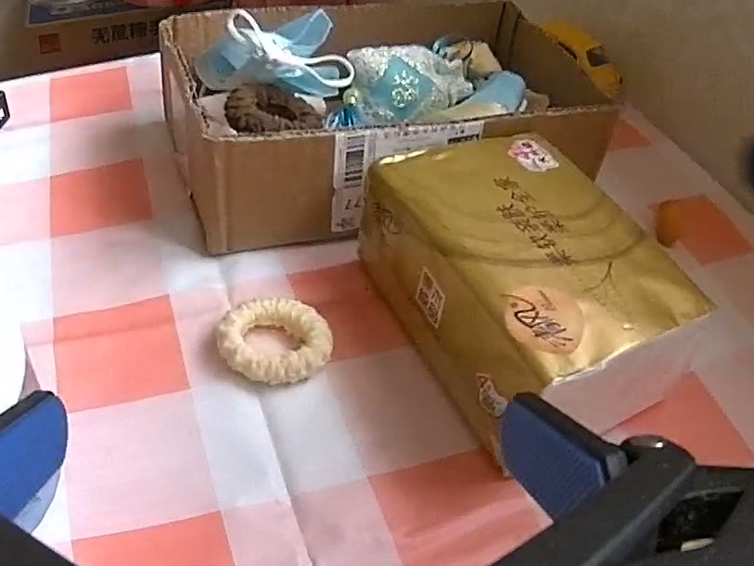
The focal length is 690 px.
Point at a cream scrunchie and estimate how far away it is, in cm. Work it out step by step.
Location: (284, 314)
Opposite edges: (217, 340), (331, 340)
Apparent size = 331 - 217 = 114 px
True size ~ 4.7 cm
Depth = focal length * true size / apparent size = 690 * 4.7 / 114 = 28.4 cm
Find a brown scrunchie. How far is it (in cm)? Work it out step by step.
Location: (253, 108)
Opposite edges: (224, 109), (313, 109)
Apparent size = 313 - 224 = 89 px
True size ~ 4.4 cm
Depth = focal length * true size / apparent size = 690 * 4.4 / 89 = 34.1 cm
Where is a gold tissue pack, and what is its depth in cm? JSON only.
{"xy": [516, 276], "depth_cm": 23.9}
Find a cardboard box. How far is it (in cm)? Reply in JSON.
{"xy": [289, 187], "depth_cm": 31.1}
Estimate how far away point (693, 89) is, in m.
0.41
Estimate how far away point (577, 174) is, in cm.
29.1
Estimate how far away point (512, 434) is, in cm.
12.5
